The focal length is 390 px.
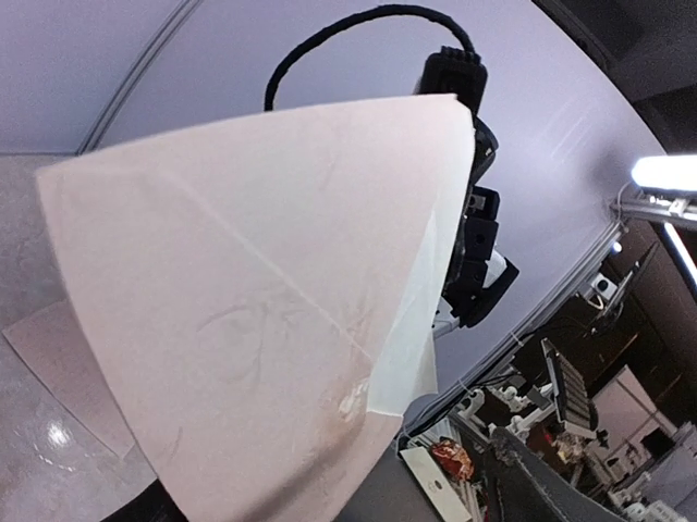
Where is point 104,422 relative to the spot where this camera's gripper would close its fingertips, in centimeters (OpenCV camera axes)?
(-28.8, 13.7, 26.5)

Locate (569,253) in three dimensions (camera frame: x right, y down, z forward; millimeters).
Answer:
(460, -17, 719)

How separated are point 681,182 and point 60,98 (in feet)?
3.766

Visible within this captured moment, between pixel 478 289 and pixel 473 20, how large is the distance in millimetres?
679

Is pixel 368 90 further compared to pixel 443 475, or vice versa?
pixel 443 475

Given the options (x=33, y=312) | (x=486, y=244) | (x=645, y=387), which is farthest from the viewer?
(x=645, y=387)

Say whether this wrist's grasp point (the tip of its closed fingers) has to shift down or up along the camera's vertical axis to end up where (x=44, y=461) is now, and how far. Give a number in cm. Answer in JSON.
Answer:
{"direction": "down", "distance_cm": 14.9}

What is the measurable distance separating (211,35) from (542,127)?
0.726 meters

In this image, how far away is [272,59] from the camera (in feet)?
2.308

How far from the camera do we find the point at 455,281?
0.760ft

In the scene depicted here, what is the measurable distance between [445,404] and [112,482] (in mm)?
681

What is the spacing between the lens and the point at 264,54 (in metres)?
0.703

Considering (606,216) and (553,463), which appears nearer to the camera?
(606,216)

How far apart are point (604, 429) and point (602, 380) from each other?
3.155 feet

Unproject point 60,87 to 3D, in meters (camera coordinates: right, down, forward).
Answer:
(-0.570, -0.344, 0.553)

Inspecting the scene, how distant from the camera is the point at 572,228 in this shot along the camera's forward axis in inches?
27.92

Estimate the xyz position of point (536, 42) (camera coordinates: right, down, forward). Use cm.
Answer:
(38.7, -45.4, 64.3)

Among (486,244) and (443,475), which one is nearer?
(486,244)

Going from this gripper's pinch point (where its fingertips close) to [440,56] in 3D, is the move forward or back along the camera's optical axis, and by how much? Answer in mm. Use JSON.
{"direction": "forward", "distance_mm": 89}

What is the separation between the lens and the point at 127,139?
0.764 meters

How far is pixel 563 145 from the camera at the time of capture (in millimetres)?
679

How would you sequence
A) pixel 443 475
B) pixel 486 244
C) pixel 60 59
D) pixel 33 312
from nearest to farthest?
pixel 486 244 → pixel 33 312 → pixel 60 59 → pixel 443 475

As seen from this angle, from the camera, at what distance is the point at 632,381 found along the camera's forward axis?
3.608 metres

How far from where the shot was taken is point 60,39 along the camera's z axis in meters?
0.468

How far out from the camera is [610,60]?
233.3 centimetres

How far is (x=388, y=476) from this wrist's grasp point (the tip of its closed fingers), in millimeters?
703

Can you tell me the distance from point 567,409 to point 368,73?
29.71 inches
